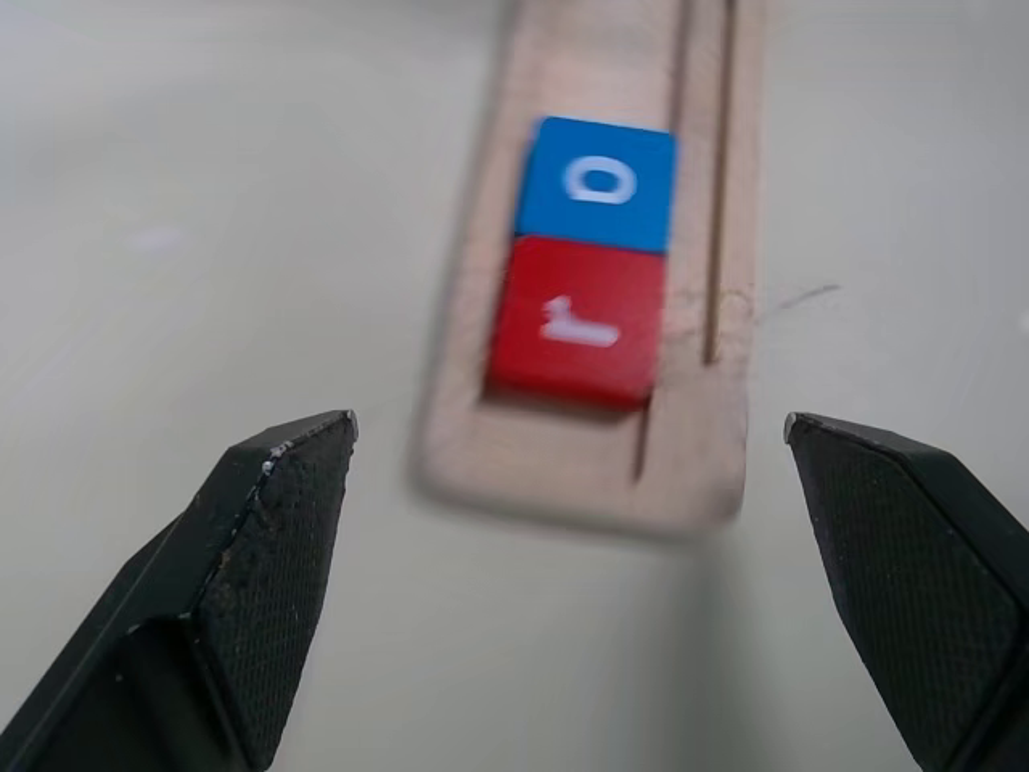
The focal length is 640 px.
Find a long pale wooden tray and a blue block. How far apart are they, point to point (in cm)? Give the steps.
Long pale wooden tray: at (672, 65), depth ≈ 14.6 cm
Blue block: at (598, 177), depth ≈ 12.9 cm
Difference across the image ≈ 3.8 cm
Depth difference = 14.6 - 12.9 = 1.7 cm
Straight-line distance = √(difference across the image² + depth difference²) = √(3.8² + 1.7²) = 4.2 cm
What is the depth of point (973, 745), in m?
0.061
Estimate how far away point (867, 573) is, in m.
0.079
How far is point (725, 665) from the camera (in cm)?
10.1
